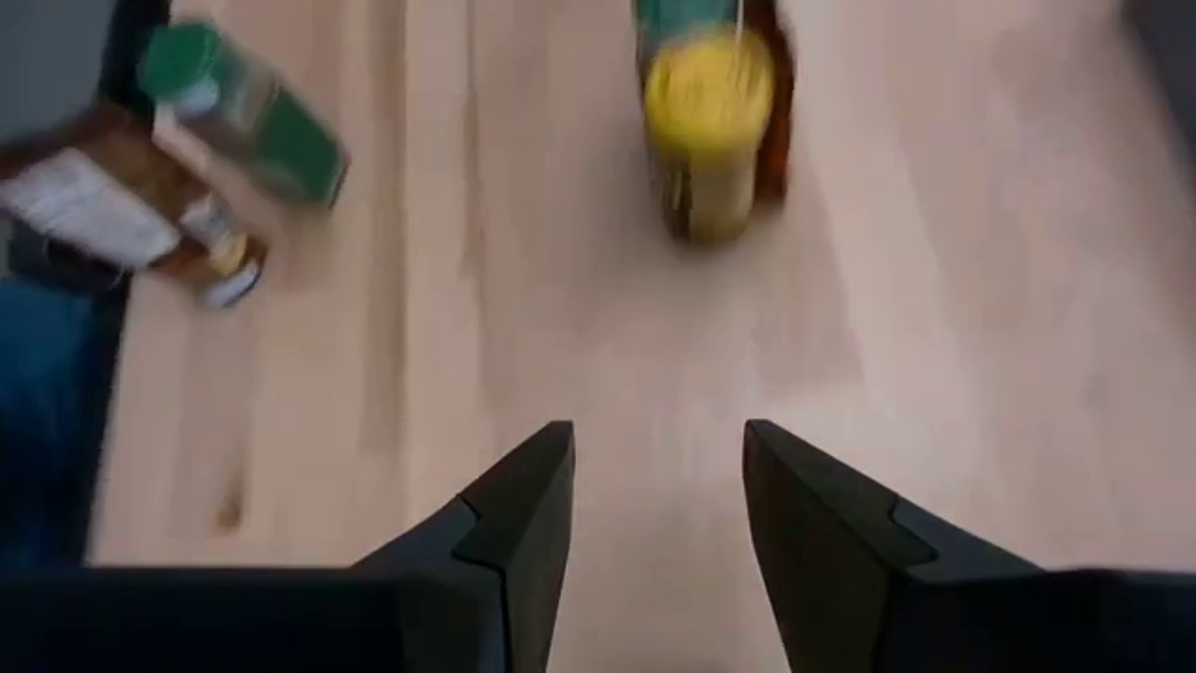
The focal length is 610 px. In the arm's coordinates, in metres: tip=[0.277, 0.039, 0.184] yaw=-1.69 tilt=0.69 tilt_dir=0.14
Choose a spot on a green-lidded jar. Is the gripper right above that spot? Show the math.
Green-lidded jar: at (230, 100)
Going straight down, the gripper lands at: (707, 494)
Gap right in the picture ~ -0.211 m
Gap up in the picture ~ 0.179 m
Picture right, in the arm's axes = (cos(yaw), sin(yaw)) = (cos(-1.69), sin(-1.69)) = (-0.119, -0.993)
Picture up, in the arm's axes = (-sin(yaw), cos(yaw)) = (0.993, -0.119)
Move = gap right * picture right + gap up * picture up = -0.211 * (-0.119, -0.993) + 0.179 * (0.993, -0.119) = (0.203, 0.188) m
Goal = tip + move = (0.277, 0.039) + (0.203, 0.188) = (0.480, 0.227) m
Distance to move = sqrt(0.203**2 + 0.188**2) = 0.277 m
Lined up (within 0.02 m)? 0.277 >= 0.02, so no
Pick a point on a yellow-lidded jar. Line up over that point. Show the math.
Yellow-lidded jar: at (707, 90)
Going straight down, the gripper lands at: (707, 494)
Gap right in the picture ~ 0.012 m
Gap up in the picture ~ 0.139 m
Picture right, in the arm's axes = (cos(yaw), sin(yaw)) = (cos(-1.69), sin(-1.69)) = (-0.119, -0.993)
Picture up, in the arm's axes = (-sin(yaw), cos(yaw)) = (0.993, -0.119)
Move = gap right * picture right + gap up * picture up = 0.012 * (-0.119, -0.993) + 0.139 * (0.993, -0.119) = (0.137, -0.028) m
Goal = tip + move = (0.277, 0.039) + (0.137, -0.028) = (0.414, 0.011) m
Distance to move = sqrt(0.137**2 + (-0.028)**2) = 0.140 m
Lined up before the move (within 0.02 m)? 0.140 >= 0.02, so no
